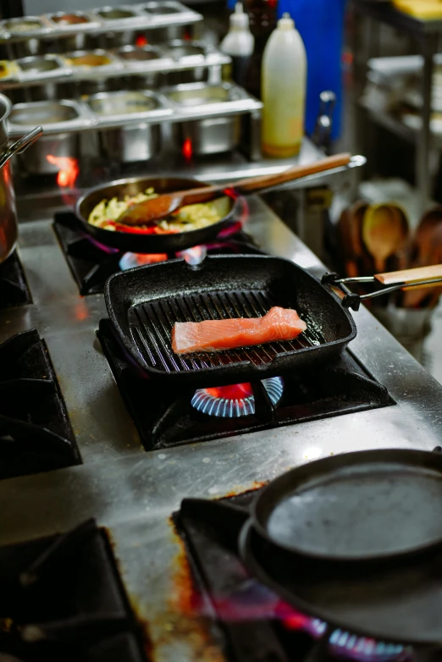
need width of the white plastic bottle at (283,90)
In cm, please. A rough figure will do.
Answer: 7 centimetres
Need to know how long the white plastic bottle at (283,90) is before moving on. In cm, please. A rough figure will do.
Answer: 22 centimetres
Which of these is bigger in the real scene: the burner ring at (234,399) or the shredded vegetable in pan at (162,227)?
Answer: The shredded vegetable in pan
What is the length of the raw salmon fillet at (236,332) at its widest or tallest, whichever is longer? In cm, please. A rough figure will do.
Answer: 15 centimetres
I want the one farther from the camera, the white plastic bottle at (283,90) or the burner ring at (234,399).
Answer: The white plastic bottle
